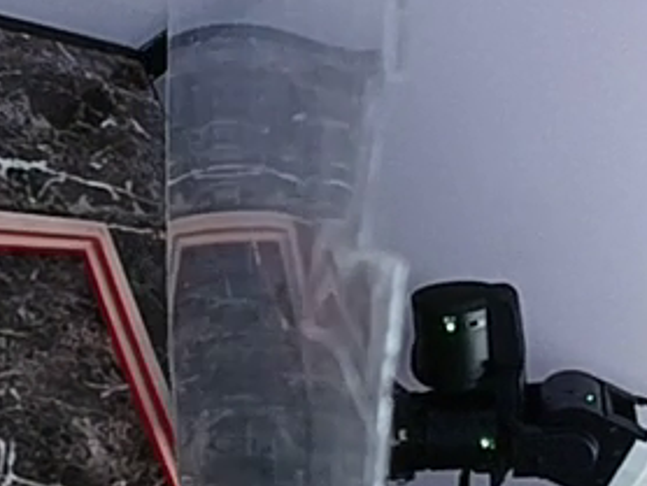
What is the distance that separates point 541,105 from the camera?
2.557 ft

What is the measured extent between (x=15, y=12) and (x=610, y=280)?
2.081 ft

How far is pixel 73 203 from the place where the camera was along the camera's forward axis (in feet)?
2.094

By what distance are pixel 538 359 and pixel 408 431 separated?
0.314 metres

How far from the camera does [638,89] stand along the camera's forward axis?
738 millimetres

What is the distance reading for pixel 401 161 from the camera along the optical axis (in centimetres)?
83.6

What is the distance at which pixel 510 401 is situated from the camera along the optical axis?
0.495m

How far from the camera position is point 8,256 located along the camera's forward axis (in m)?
0.543

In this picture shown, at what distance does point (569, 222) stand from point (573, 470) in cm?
35.2

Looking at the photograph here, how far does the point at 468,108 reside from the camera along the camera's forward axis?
0.809 m

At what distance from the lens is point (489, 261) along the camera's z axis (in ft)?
2.637

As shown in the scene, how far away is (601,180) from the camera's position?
75.7 centimetres

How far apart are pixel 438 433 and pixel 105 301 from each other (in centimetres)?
27.7

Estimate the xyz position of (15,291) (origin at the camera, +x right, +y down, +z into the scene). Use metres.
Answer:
(-0.216, 0.033, 0.531)

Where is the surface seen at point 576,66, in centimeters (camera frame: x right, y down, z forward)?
(25.3, -17.9, 76.4)

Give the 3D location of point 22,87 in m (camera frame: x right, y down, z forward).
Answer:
(-0.259, -0.137, 0.649)
